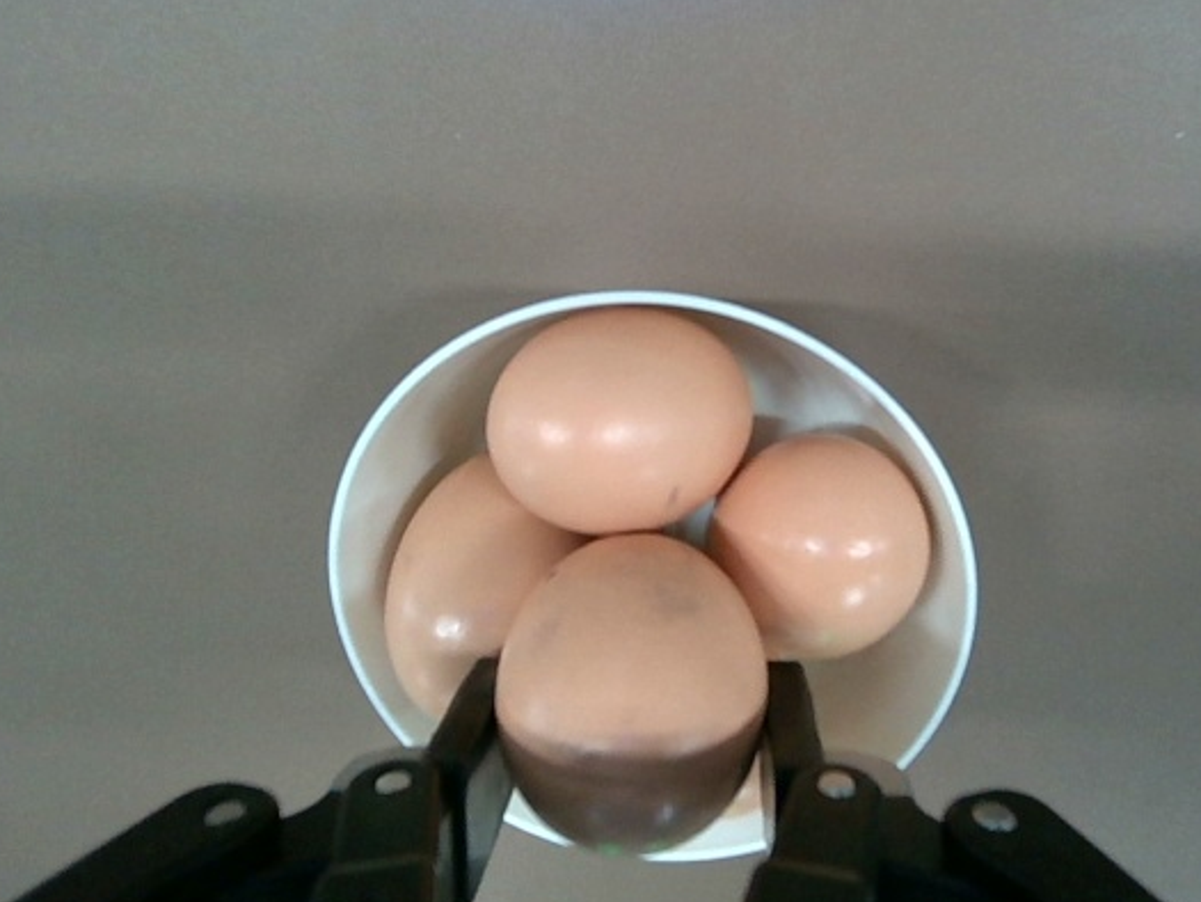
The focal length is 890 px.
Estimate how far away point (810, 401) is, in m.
0.176
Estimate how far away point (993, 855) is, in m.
0.101
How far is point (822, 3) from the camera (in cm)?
17.0
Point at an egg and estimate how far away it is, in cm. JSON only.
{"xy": [621, 408], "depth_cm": 14.7}
